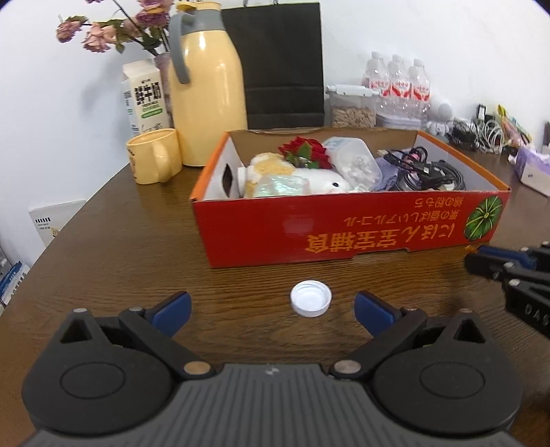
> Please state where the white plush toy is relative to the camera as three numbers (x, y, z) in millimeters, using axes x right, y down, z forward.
[57, -52, 266]
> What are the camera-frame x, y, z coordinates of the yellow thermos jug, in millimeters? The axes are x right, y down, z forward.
[-113, -231, 377]
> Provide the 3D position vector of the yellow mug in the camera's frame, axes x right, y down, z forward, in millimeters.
[-185, -110, 360]
